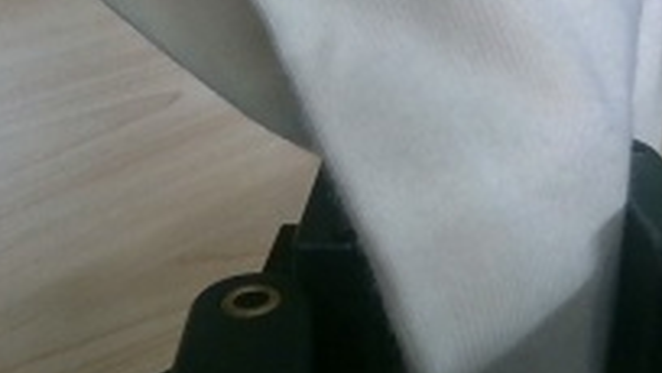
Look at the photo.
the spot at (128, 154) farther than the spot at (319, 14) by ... 8 inches
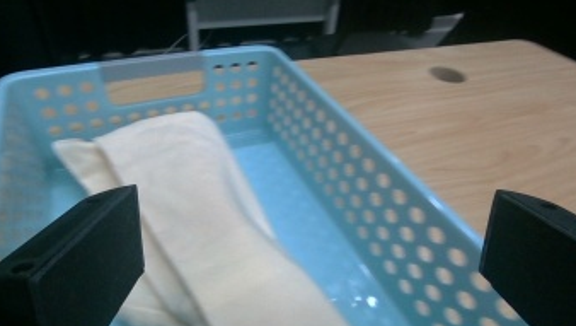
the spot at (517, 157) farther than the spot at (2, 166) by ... 7 inches
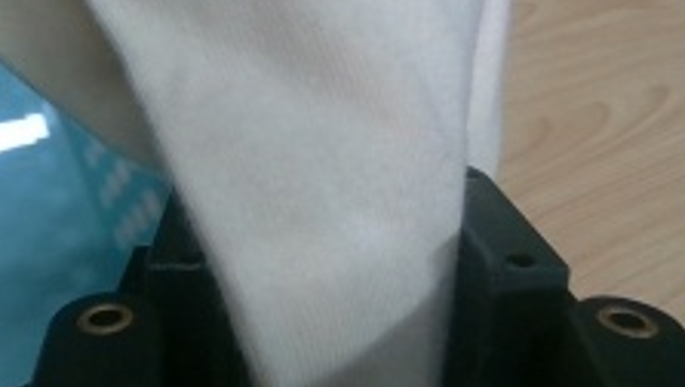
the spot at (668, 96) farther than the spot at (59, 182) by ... 6 inches
